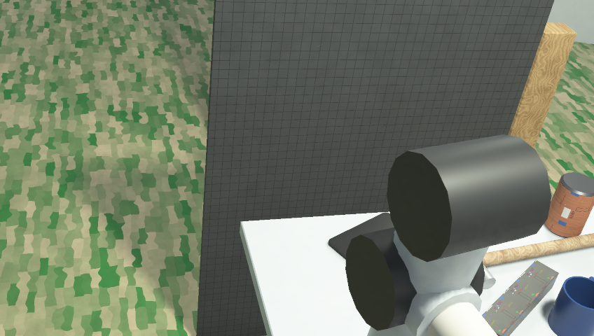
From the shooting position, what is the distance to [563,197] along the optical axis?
133.4 centimetres

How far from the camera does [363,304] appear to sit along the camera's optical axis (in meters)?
0.762

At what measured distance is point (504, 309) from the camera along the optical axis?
114.0 centimetres

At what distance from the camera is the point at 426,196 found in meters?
0.626

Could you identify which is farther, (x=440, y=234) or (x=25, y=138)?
(x=25, y=138)

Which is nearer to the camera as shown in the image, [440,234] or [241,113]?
[440,234]

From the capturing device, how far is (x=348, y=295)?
1176 millimetres

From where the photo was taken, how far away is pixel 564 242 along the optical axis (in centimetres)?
132.1

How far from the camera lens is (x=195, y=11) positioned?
380.3cm

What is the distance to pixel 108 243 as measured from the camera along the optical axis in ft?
7.405

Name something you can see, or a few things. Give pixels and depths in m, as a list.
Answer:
- mug (571, 312): 1.123 m

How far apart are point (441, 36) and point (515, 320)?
701mm

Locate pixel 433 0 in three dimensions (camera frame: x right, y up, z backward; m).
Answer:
(0.291, 0.359, -1.514)

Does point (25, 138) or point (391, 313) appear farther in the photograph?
point (25, 138)

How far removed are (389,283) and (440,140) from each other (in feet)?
3.594

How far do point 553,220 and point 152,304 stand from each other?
119.5 cm

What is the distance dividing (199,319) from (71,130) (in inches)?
46.05

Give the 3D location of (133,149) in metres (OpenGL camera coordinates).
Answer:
(-0.623, 0.071, -2.696)
